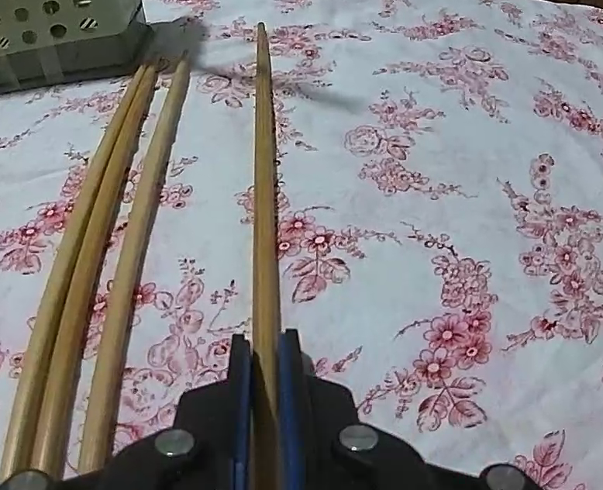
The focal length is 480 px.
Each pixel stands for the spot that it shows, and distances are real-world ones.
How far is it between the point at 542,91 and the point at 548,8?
146 millimetres

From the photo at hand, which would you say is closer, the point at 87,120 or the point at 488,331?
the point at 488,331

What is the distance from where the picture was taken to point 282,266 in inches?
6.08

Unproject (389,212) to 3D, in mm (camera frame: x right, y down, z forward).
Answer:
(32, -12, 170)

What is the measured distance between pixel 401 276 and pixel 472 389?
0.143 ft

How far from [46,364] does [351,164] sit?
0.133 metres

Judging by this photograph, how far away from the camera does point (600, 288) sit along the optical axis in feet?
0.478

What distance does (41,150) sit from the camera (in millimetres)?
195

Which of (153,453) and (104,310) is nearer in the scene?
(153,453)

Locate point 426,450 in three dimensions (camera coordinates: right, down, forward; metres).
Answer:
(0.034, 0.054, 0.115)

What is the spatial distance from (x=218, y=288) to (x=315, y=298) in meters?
0.031

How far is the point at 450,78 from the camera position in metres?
0.230

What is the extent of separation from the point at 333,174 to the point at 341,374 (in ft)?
0.269

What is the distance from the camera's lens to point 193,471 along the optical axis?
0.074m

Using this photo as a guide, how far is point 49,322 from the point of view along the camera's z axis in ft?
0.444

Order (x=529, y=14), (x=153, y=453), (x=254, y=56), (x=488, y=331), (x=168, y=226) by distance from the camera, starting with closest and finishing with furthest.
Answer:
(x=153, y=453) < (x=488, y=331) < (x=168, y=226) < (x=254, y=56) < (x=529, y=14)

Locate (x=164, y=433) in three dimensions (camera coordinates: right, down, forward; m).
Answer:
(-0.024, 0.034, 0.080)

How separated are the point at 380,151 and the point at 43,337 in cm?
14.4

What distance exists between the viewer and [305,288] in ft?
0.488

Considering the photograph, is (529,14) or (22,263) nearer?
(22,263)

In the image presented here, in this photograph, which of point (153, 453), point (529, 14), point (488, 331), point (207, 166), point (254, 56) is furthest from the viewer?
point (529, 14)

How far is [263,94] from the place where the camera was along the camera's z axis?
0.213 meters

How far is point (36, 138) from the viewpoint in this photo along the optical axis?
202 millimetres
